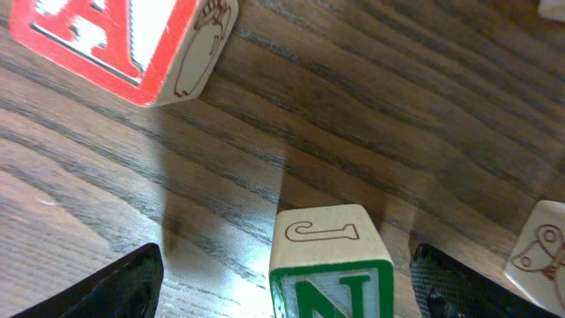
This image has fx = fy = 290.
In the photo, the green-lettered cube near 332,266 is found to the right of the gripper.
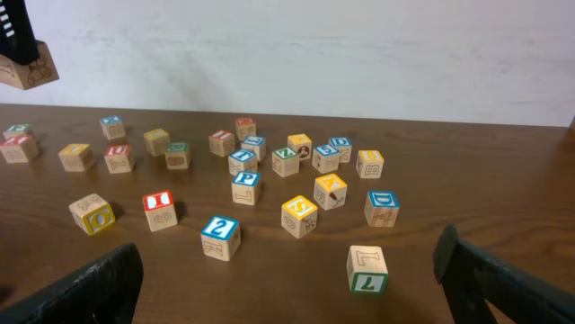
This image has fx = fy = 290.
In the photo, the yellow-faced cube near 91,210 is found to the left of the gripper.
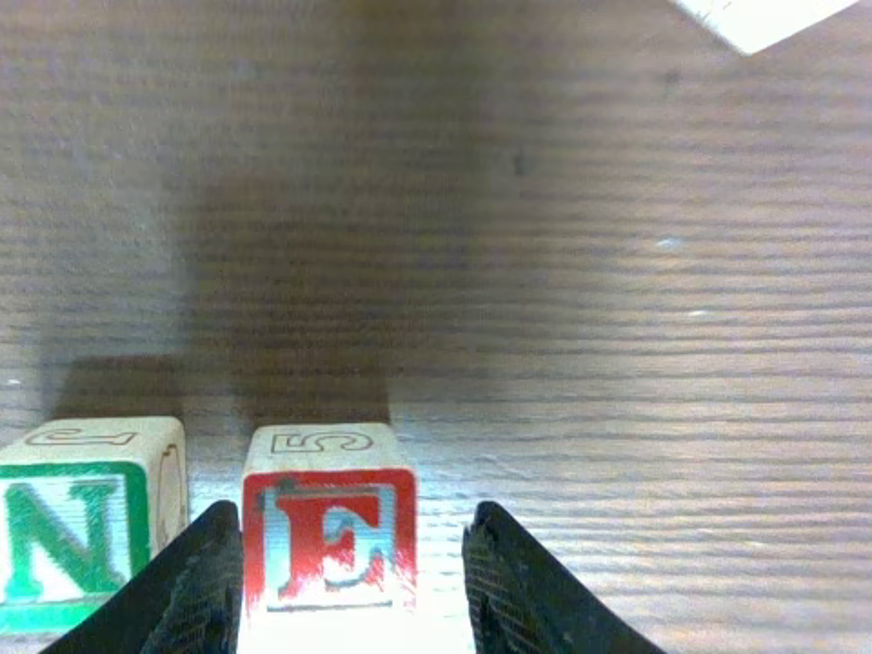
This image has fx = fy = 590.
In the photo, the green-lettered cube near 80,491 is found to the left of the gripper.
